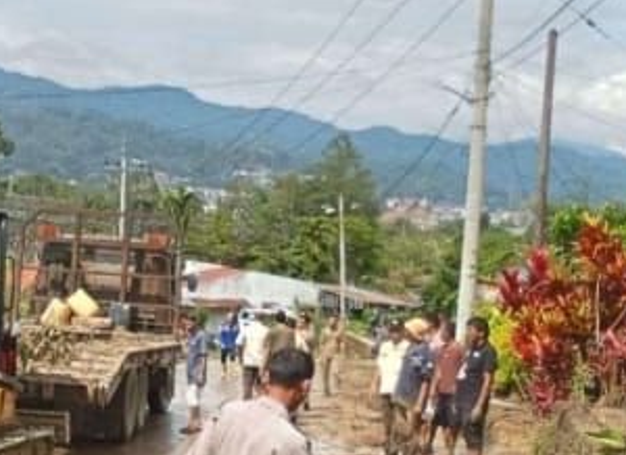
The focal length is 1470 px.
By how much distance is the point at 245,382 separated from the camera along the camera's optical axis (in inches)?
832

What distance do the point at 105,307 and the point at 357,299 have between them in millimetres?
40135

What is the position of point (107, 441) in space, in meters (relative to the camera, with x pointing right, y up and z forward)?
(-2.54, -2.64, 17.95)

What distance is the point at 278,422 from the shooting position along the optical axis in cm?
589

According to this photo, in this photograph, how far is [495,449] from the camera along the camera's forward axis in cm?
1659

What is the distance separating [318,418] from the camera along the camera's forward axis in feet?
74.2

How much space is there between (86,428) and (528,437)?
529 centimetres

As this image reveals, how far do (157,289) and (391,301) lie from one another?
3788cm

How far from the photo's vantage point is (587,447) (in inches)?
393

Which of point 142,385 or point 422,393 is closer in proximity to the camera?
point 422,393

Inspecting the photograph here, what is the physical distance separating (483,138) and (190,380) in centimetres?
539

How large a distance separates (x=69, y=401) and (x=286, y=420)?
35.0ft

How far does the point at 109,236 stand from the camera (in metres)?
21.9

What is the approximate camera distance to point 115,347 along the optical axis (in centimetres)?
1785

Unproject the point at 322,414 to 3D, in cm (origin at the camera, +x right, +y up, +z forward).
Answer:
(15, -298, 2337)

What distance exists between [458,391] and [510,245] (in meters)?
38.6

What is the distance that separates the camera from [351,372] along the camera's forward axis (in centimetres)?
3232

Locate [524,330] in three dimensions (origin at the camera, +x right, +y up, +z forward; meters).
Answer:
(2.18, -1.07, 15.24)

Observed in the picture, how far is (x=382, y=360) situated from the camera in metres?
17.0
